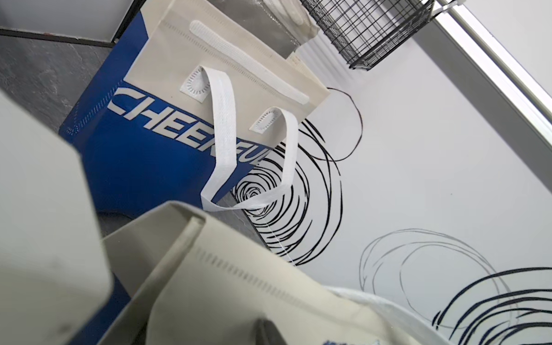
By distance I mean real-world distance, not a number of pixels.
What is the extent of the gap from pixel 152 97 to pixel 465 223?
0.489m

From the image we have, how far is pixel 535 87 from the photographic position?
0.435 meters

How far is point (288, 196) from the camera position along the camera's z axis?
2.020ft

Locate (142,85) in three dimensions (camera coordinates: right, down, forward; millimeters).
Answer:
(-108, -66, 231)

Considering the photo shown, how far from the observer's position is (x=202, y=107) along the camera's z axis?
270mm

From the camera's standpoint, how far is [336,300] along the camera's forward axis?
4.67 inches

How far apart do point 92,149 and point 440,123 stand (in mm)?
476

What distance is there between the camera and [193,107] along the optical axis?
26.7 cm

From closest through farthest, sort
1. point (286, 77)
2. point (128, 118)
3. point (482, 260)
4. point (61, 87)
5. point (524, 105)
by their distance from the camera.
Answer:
point (128, 118) < point (286, 77) < point (61, 87) < point (524, 105) < point (482, 260)

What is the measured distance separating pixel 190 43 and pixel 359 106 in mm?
376

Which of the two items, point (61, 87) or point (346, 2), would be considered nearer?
point (61, 87)

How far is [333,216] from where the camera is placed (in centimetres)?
59.7

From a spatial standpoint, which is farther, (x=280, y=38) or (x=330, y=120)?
(x=330, y=120)

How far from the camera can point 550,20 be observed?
44.6cm

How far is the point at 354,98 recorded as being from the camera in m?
0.543

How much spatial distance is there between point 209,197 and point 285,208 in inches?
14.55

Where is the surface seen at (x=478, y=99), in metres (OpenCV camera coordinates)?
(0.264, -0.095, 0.487)

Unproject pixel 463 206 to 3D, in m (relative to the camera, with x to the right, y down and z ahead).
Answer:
(0.265, 0.045, 0.528)

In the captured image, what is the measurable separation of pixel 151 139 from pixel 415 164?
1.374 ft

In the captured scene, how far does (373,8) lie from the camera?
1.516ft

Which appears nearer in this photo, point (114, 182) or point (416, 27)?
point (114, 182)

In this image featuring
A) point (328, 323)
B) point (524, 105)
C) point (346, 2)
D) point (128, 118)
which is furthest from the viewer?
point (346, 2)

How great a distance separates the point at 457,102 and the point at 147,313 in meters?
0.520
